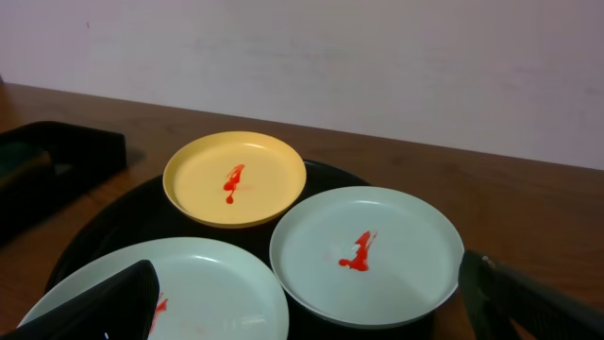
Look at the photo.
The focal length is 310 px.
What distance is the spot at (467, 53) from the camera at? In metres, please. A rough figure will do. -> Its depth is about 0.49m.
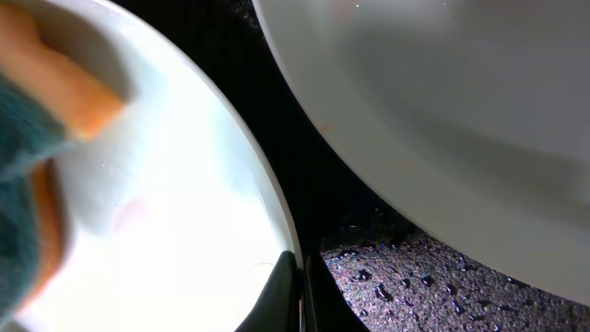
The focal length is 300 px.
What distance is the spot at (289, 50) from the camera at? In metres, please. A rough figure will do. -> Its depth is about 0.09m.
